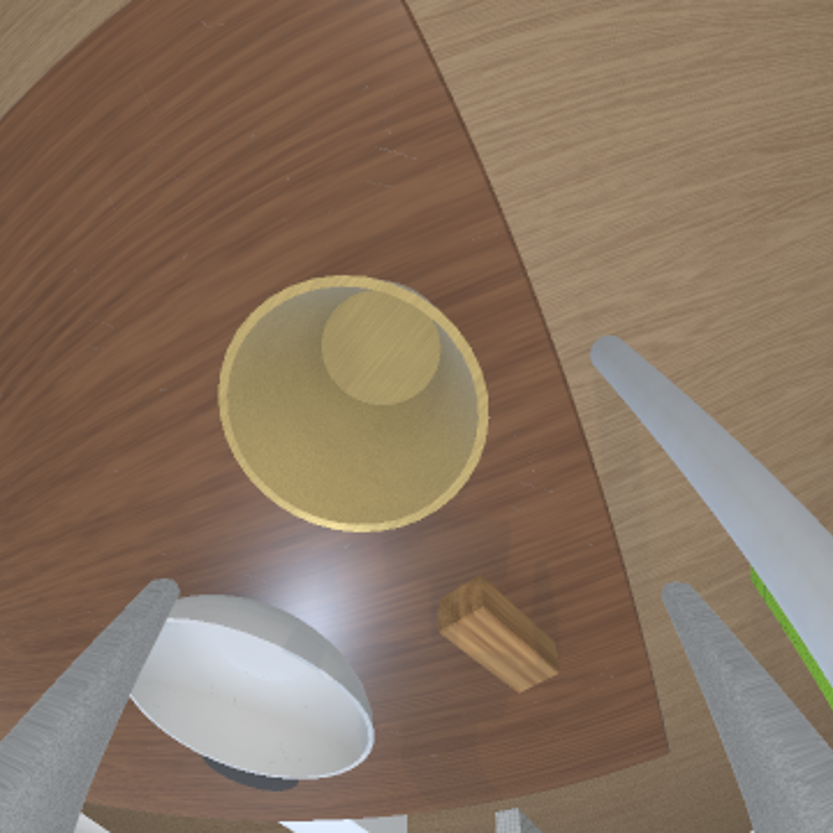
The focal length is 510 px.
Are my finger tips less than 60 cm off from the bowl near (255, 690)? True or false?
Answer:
true
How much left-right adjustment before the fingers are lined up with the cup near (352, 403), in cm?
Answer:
Approximately 3 cm left.
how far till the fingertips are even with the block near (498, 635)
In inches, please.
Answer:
5 in.
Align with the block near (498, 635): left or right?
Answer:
Right.
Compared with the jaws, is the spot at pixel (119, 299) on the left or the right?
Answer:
Left, judging by the image.
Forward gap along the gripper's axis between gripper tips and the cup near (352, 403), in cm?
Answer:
The cup near (352, 403): 13 cm.
